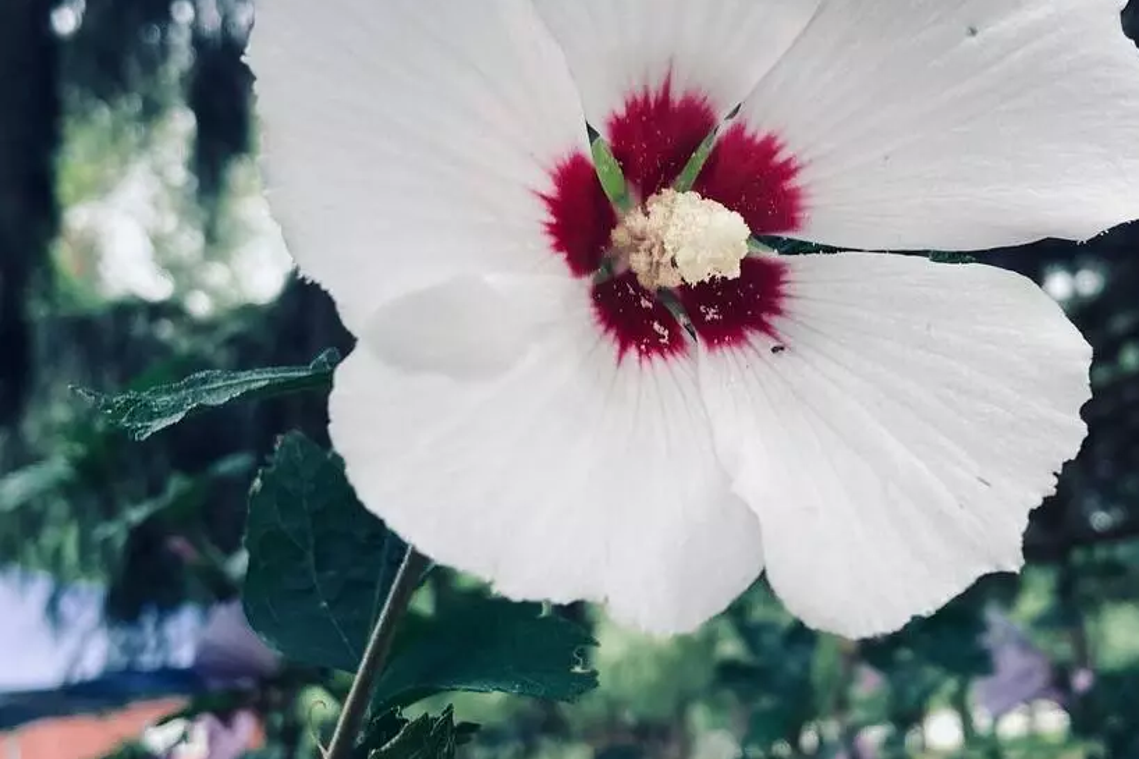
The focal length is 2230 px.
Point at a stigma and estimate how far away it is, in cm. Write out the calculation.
Position in the image: (680, 240)
Edges: (610, 243), (748, 238)
Span in pixels = sqrt((748 - 610)**2 + (243 - 238)**2) = 138 px
Real span ~ 1.6 cm
Depth = focal length * real span / span in pixels = 2230 * 1.6 / 138 = 25.9 cm
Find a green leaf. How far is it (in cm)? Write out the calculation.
Position in the image: (206, 393)
Edges: (103, 415), (334, 365)
Span in pixels = sqrt((334 - 103)**2 + (415 - 365)**2) = 236 px
Real span ~ 2.5 cm
Depth = focal length * real span / span in pixels = 2230 * 2.5 / 236 = 23.6 cm
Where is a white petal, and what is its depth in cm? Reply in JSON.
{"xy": [403, 78], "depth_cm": 22.2}
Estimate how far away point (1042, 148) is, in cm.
24.8
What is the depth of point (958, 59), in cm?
24.7
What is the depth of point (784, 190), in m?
0.261
